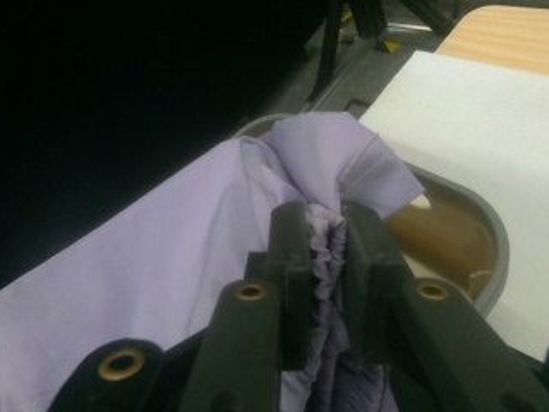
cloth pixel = (182, 265)
